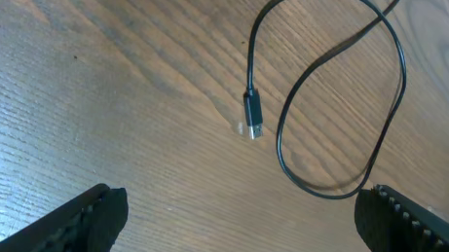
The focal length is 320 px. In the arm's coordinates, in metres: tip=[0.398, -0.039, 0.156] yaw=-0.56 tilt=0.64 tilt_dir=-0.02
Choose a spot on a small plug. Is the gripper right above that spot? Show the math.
Small plug: at (252, 96)
Spot straight below the gripper: (121, 109)
Offset right in the image ~ 0.112 m
Offset up in the image ~ 0.000 m
Image right, in the arm's axes = (cos(yaw), sin(yaw)) = (cos(-0.56), sin(-0.56)) = (0.847, -0.531)
Image up, in the arm's axes = (-sin(yaw), cos(yaw)) = (0.531, 0.847)
Move = offset right * image right + offset up * image up = 0.112 * (0.847, -0.531) + 0.000 * (0.531, 0.847) = (0.095, -0.059) m
Goal = tip + move = (0.398, -0.039) + (0.095, -0.059) = (0.493, -0.098) m
Distance to move = sqrt(0.095**2 + (-0.059)**2) = 0.112 m
Lined up (within 0.02 m)? 0.112 >= 0.02, so no
